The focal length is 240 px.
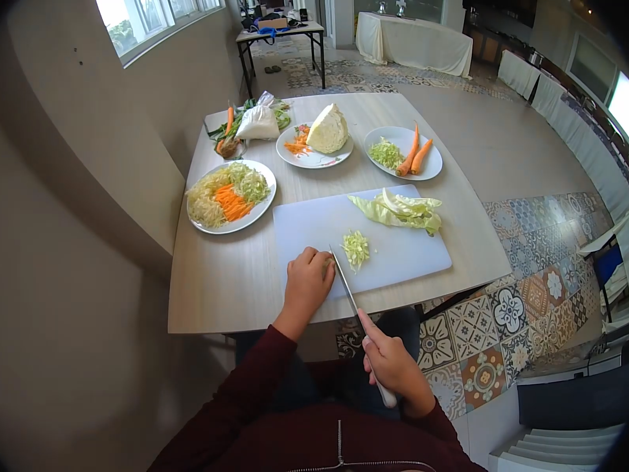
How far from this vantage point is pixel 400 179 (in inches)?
23.40

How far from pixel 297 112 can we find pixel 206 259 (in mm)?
585

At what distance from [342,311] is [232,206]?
0.33m

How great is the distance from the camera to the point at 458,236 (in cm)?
49.3

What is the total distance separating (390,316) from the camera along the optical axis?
670mm

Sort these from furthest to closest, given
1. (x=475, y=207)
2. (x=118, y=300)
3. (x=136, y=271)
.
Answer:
(x=475, y=207), (x=136, y=271), (x=118, y=300)

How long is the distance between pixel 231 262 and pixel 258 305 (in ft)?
0.36

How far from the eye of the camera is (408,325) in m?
0.63

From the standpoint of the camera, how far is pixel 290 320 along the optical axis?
0.38 meters

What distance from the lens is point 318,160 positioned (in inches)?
23.98

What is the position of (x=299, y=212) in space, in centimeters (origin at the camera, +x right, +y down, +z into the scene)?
(-3.2, -5.1, 52.7)

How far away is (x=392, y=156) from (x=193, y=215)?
50.6cm

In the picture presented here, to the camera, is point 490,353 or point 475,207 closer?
point 475,207

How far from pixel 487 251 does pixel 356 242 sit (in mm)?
332

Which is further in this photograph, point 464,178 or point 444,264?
point 464,178

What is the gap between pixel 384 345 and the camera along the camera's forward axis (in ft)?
1.01

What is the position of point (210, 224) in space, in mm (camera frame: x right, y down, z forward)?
(-232, -27, 508)

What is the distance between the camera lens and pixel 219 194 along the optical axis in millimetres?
542

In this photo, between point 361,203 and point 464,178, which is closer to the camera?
point 361,203

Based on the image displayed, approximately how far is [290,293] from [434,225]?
1.072 ft

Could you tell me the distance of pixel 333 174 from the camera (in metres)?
0.60

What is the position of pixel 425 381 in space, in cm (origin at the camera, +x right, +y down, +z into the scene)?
(16.4, 20.7, 27.7)

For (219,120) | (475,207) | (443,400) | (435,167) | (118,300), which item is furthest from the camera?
(443,400)
